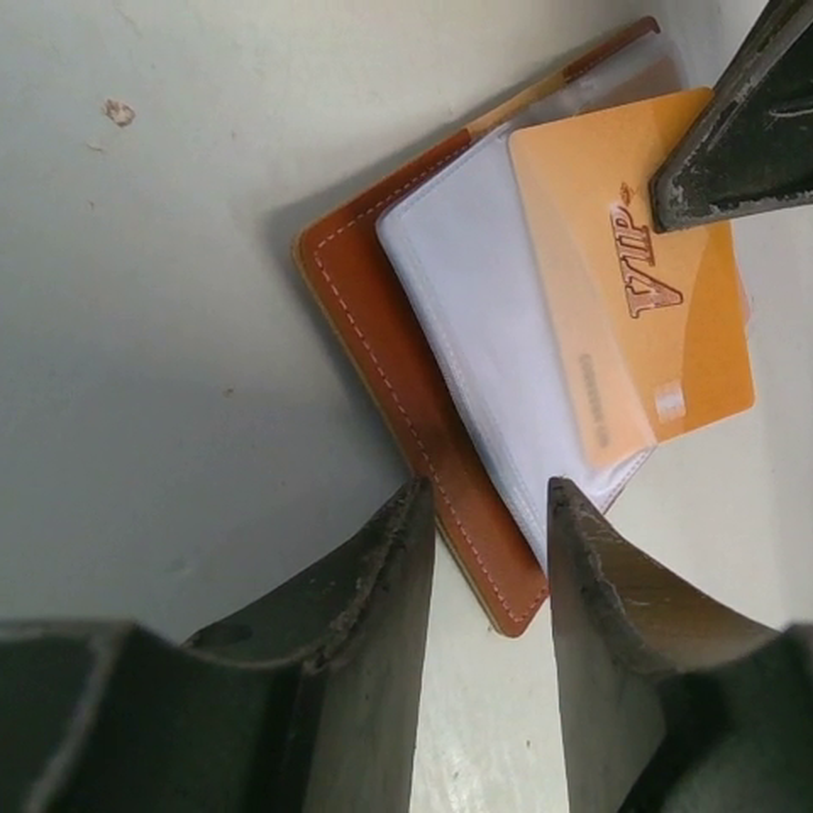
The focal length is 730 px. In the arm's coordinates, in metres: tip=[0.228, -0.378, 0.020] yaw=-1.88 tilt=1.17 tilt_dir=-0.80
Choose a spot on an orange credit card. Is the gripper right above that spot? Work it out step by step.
Orange credit card: at (642, 287)
Going straight down, the gripper lands at: (455, 494)
Offset right in the picture: about 0.052 m
Offset up in the picture: about 0.051 m
Picture right, in the arm's axes = (cos(yaw), sin(yaw)) = (cos(-1.88), sin(-1.88)) = (-0.304, -0.953)
Picture up, in the arm's axes = (-sin(yaw), cos(yaw)) = (0.953, -0.304)
Move = offset right * picture right + offset up * picture up = 0.052 * (-0.304, -0.953) + 0.051 * (0.953, -0.304) = (0.033, -0.065) m
Target = tip + move = (0.228, -0.378) + (0.033, -0.065) = (0.261, -0.443) m
Length of the move = sqrt(0.033^2 + (-0.065)^2) = 0.073 m
Lined up (within 0.02 m)? 0.073 >= 0.02, so no
